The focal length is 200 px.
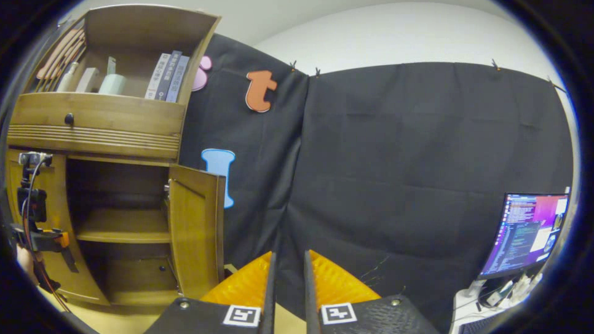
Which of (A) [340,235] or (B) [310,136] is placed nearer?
(A) [340,235]

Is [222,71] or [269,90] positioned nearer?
[222,71]

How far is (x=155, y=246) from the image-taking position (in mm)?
549

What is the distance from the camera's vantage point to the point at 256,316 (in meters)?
0.058

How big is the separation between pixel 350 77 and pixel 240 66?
547 millimetres

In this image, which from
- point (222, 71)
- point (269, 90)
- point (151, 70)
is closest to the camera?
point (151, 70)

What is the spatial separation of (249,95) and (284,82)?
0.246m

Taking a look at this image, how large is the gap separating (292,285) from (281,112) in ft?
3.312

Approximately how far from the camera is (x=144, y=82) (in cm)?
50.7

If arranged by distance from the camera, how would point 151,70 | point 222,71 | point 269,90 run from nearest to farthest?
point 151,70 < point 222,71 < point 269,90

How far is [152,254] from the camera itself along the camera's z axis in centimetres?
53.4

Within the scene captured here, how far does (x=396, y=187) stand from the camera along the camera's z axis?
646 mm

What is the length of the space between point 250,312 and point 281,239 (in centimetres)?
94.9

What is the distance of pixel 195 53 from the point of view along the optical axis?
0.479 meters

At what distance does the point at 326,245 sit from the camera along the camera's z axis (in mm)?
770

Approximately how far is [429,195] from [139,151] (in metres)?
0.810

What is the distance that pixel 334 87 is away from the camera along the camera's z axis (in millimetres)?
919

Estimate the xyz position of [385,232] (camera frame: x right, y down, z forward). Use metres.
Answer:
(0.325, 0.268, 0.631)

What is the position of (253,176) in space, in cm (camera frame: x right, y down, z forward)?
(-19.4, 4.6, 85.4)

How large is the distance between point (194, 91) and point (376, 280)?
1123 millimetres

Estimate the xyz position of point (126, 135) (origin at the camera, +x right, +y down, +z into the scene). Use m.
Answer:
(-0.315, -0.070, 0.261)

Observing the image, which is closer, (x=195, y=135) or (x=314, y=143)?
(x=195, y=135)

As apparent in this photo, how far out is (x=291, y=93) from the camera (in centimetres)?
101.3
